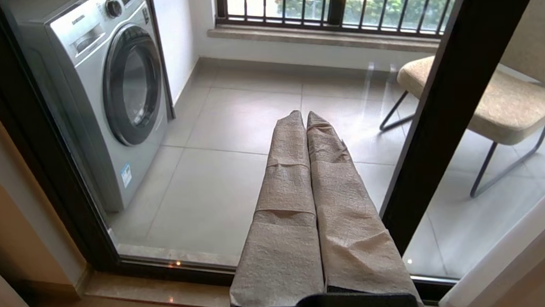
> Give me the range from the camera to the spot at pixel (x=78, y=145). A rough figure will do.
Around 117 centimeters.
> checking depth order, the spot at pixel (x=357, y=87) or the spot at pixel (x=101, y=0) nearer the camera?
Pretty sure it's the spot at pixel (x=101, y=0).
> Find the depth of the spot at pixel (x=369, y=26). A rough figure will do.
207 centimeters, roughly.
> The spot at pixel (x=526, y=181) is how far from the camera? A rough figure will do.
Estimated at 158 centimeters.
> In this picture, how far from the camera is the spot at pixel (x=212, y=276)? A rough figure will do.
Somewhere near 120 centimeters.
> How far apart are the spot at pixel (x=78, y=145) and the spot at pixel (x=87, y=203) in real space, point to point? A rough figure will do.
Straight line: 27 centimeters.
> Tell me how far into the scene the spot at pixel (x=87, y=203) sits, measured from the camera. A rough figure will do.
About 100 centimeters from the camera.
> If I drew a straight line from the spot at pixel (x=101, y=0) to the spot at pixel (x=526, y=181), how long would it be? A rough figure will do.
Close to 190 centimeters.
